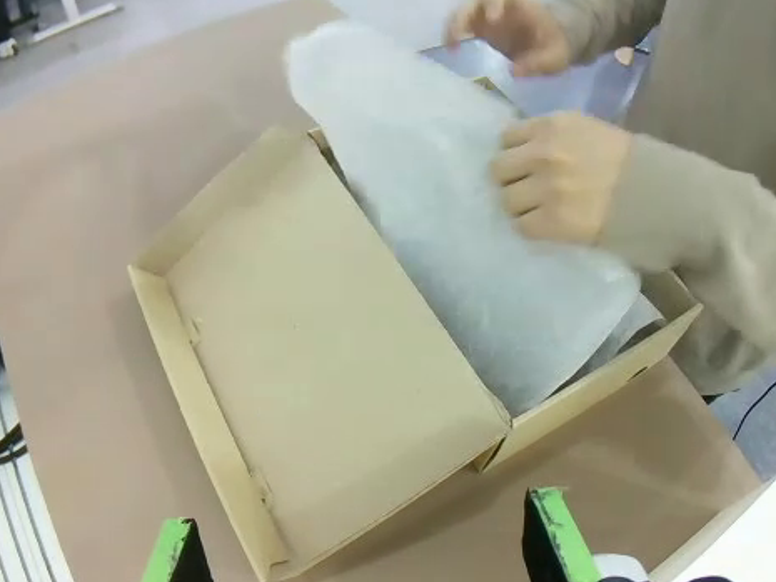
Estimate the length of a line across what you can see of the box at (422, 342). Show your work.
Actual size ≈ 33.3 cm
Endpoints: (309, 135), (491, 467)
Size in the image = sqrt((491 - 309)^2 + (467 - 135)^2) = 379 px
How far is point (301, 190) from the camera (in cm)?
53.1
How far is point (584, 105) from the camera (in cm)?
219.9
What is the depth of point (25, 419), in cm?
52.1
